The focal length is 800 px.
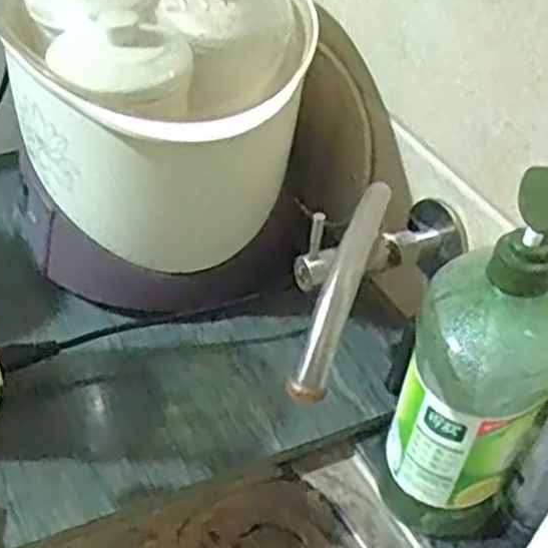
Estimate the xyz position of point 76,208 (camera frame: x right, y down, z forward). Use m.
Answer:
(-0.161, -0.053, 0.648)

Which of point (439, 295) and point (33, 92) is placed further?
point (33, 92)

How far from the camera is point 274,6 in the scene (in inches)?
25.43

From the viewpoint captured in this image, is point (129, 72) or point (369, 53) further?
point (369, 53)

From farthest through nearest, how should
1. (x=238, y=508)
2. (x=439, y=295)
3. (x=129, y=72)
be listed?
(x=238, y=508) → (x=129, y=72) → (x=439, y=295)

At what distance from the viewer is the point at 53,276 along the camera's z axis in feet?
2.344

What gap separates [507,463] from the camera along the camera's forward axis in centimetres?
53.4

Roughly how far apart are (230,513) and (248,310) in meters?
0.175

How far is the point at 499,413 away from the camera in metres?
0.492

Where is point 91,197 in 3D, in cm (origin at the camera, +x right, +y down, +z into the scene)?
(-14.6, -6.1, 63.6)

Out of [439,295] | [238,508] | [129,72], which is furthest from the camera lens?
[238,508]

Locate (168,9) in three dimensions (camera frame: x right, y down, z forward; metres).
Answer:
(-0.074, -0.183, 0.570)

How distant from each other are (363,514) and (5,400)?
0.293 meters

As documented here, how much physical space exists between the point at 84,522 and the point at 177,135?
0.285 m

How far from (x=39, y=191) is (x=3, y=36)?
0.125 metres

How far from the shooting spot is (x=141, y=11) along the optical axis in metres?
0.608

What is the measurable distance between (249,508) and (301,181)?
30.3cm

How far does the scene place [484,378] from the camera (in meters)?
0.482

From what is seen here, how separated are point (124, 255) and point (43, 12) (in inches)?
8.17

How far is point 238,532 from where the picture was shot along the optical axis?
663 millimetres

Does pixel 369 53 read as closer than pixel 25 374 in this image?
No

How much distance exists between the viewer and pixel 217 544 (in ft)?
2.151

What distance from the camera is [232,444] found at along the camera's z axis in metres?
0.608
